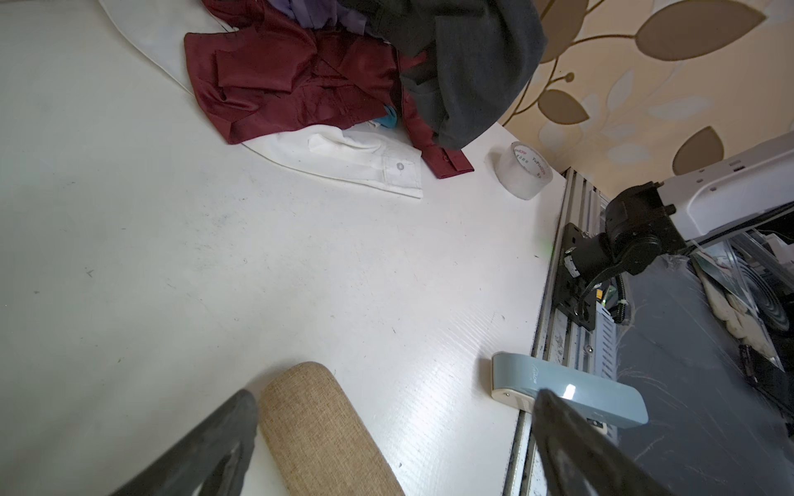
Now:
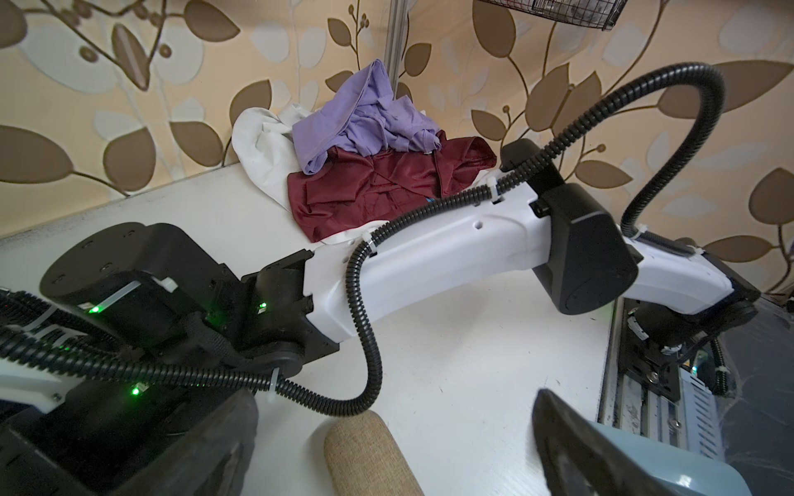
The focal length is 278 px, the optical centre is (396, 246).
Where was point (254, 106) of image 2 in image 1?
out of view
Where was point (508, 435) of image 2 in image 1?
[456, 371]
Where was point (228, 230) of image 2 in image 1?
[83, 107]
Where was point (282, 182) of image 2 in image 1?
[177, 45]
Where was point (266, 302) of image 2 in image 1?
moved
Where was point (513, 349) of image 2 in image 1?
[466, 286]
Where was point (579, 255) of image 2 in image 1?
moved
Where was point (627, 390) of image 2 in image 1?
[557, 322]
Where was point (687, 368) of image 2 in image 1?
[600, 301]
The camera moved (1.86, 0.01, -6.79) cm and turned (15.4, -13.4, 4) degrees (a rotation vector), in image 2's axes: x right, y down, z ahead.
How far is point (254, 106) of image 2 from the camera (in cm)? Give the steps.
Same point in image 1: out of view, so can't triangulate
Estimated depth ≈ 56.7 cm
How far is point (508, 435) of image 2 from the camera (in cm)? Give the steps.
Same point in image 1: (456, 371)
Lens distortion: small, but non-square pixels can throw off triangulation
Estimated depth ≈ 30.0 cm
